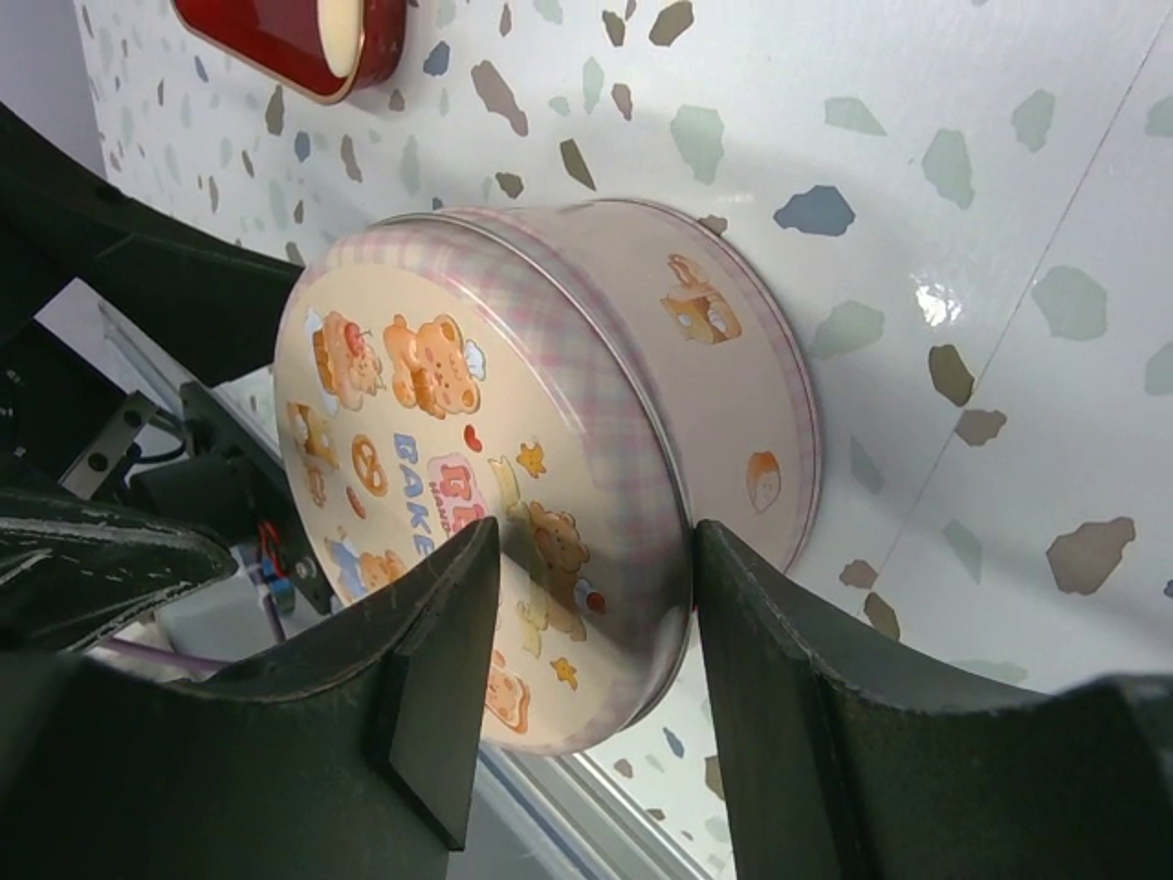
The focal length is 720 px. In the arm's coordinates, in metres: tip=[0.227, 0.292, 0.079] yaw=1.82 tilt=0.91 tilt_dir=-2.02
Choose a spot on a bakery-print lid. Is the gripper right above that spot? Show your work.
Bakery-print lid: pixel (449, 395)
Going straight down, the gripper lands at: (594, 537)
Gap right in the image ≈ -0.034 m
Gap up in the image ≈ 0.025 m
Image right, in the arm's axes = (cos(yaw), sin(yaw)) = (cos(1.82), sin(1.82)) = (-0.247, 0.969)
Image up, in the arm's axes = (-sin(yaw), cos(yaw)) = (-0.969, -0.247)
Move = gap right * image right + gap up * image up = -0.034 * (-0.247, 0.969) + 0.025 * (-0.969, -0.247) = (-0.016, -0.039) m
Goal = tip + move = (0.227, 0.292) + (-0.016, -0.039) = (0.211, 0.253) m
Length of the move = sqrt((-0.016)^2 + (-0.039)^2) = 0.042 m
Lined up (within 0.02 m)? 0.042 >= 0.02, so no
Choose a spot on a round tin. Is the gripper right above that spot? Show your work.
Round tin: pixel (576, 374)
Going straight down, the gripper lands at: (594, 537)
Gap right in the image ≈ -0.003 m
Gap up in the image ≈ 0.034 m
Image right, in the arm's axes = (cos(yaw), sin(yaw)) = (cos(1.82), sin(1.82)) = (-0.247, 0.969)
Image up, in the arm's axes = (-sin(yaw), cos(yaw)) = (-0.969, -0.247)
Move = gap right * image right + gap up * image up = -0.003 * (-0.247, 0.969) + 0.034 * (-0.969, -0.247) = (-0.032, -0.011) m
Goal = tip + move = (0.227, 0.292) + (-0.032, -0.011) = (0.195, 0.281) m
Length of the move = sqrt((-0.032)^2 + (-0.011)^2) = 0.034 m
Lined up (within 0.02 m)? 0.034 >= 0.02, so no
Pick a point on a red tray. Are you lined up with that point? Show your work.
Red tray: pixel (270, 35)
Going straight down, the gripper lands at: (594, 537)
Gap right in the image ≈ -0.245 m
Gap up in the image ≈ 0.129 m
Image right, in the arm's axes = (cos(yaw), sin(yaw)) = (cos(1.82), sin(1.82)) = (-0.247, 0.969)
Image up, in the arm's axes = (-sin(yaw), cos(yaw)) = (-0.969, -0.247)
Move = gap right * image right + gap up * image up = -0.245 * (-0.247, 0.969) + 0.129 * (-0.969, -0.247) = (-0.064, -0.269) m
Goal = tip + move = (0.227, 0.292) + (-0.064, -0.269) = (0.163, 0.023) m
Length of the move = sqrt((-0.064)^2 + (-0.269)^2) = 0.277 m
Lined up (within 0.02 m)? 0.277 >= 0.02, so no
